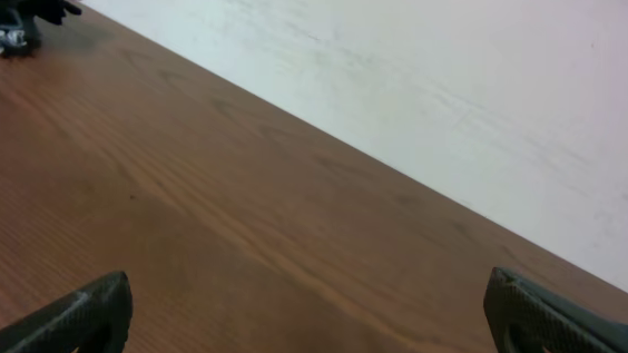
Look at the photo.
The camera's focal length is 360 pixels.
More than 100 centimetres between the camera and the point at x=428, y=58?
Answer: No.
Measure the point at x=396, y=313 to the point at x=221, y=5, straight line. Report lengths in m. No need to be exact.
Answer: 0.57 metres.
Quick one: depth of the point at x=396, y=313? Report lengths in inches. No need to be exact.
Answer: 14 inches.
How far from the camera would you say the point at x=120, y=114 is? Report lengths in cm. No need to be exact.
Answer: 45 centimetres.
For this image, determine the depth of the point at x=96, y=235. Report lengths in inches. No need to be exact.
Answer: 12 inches.
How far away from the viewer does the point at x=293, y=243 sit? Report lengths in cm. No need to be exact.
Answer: 38 centimetres.
